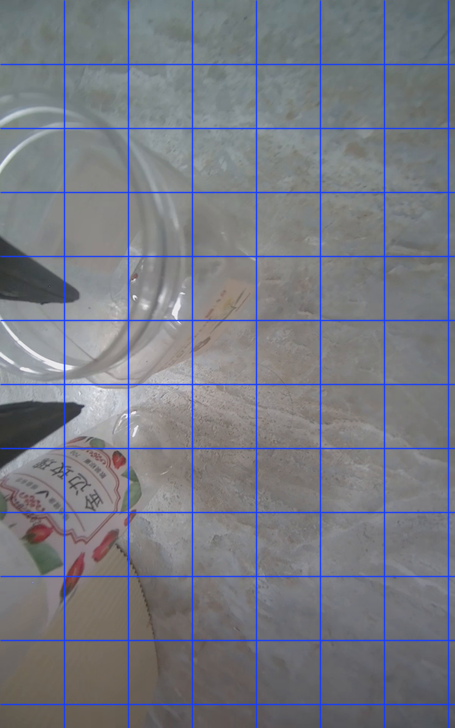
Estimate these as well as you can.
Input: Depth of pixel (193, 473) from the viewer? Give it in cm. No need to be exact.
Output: 21 centimetres.
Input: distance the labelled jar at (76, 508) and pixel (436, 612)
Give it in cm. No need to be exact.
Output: 23 centimetres.
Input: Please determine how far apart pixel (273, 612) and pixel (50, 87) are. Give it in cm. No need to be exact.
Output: 43 centimetres.
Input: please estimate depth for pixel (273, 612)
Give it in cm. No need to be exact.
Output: 21 centimetres.
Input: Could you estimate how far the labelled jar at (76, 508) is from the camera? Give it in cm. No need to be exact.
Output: 12 centimetres.
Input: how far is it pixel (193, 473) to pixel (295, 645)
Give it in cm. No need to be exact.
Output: 16 centimetres.
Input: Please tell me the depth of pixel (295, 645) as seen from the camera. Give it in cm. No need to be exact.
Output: 21 centimetres.
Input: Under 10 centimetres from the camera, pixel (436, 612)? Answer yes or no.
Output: No.
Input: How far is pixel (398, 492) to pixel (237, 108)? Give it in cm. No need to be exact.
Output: 25 centimetres.
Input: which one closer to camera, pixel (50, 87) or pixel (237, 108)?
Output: Pixel (237, 108).
